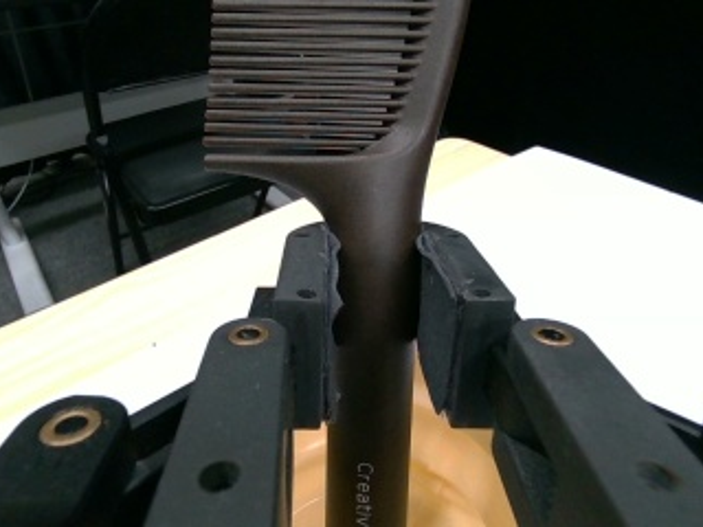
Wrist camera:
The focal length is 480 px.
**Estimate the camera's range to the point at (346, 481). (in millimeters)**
111 mm

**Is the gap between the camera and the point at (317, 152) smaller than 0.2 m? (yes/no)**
yes

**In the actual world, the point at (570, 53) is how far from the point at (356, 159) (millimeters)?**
1124 mm

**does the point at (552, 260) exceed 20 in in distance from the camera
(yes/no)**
no

